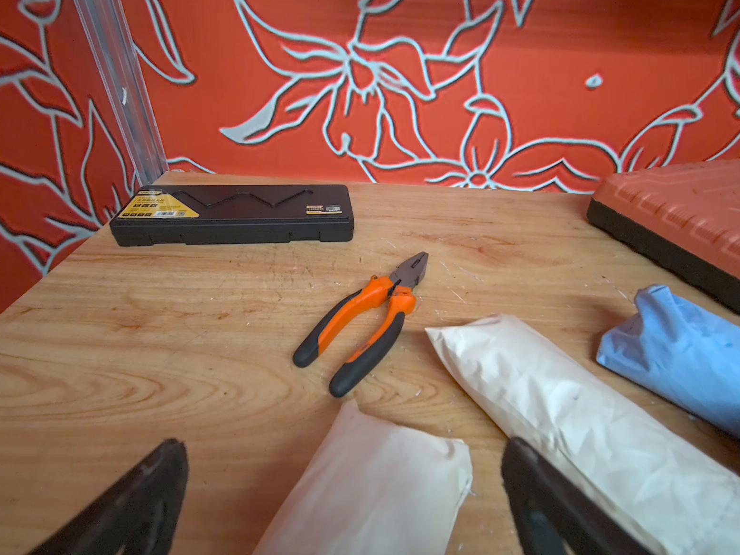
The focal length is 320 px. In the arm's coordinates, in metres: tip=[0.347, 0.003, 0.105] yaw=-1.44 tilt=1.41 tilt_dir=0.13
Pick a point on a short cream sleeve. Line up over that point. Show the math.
Short cream sleeve: pixel (368, 495)
Going straight down, the gripper lands at: (341, 518)
Gap right in the image ≈ 0.011 m
Gap up in the image ≈ 0.007 m
Image right, in the arm's axes = (cos(yaw), sin(yaw)) = (cos(-1.44), sin(-1.44)) = (0.130, -0.991)
Image up, in the arm's axes = (-sin(yaw), cos(yaw)) = (0.991, 0.130)
Move = gap right × image right + gap up × image up = 0.011 × (0.130, -0.991) + 0.007 × (0.991, 0.130) = (0.008, -0.010) m
New position = tip + move = (0.347, 0.003) + (0.008, -0.010) = (0.355, -0.007) m
Length of the move = √(0.008² + (-0.010)²) = 0.013 m
Lined up before the move (within 0.02 m)? 0.013 < 0.02, so yes
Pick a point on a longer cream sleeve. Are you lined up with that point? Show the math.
Longer cream sleeve: pixel (572, 416)
Going straight down, the gripper lands at: (341, 518)
Gap right in the image ≈ 0.112 m
Gap up in the image ≈ 0.040 m
Image right, in the arm's axes = (cos(yaw), sin(yaw)) = (cos(-1.44), sin(-1.44)) = (0.130, -0.991)
Image up, in the arm's axes = (-sin(yaw), cos(yaw)) = (0.991, 0.130)
Move = gap right × image right + gap up × image up = 0.112 × (0.130, -0.991) + 0.040 × (0.991, 0.130) = (0.054, -0.106) m
New position = tip + move = (0.347, 0.003) + (0.054, -0.106) = (0.401, -0.103) m
Length of the move = √(0.054² + (-0.106)²) = 0.119 m
Lined up (within 0.02 m)? 0.119 ≥ 0.02, so no
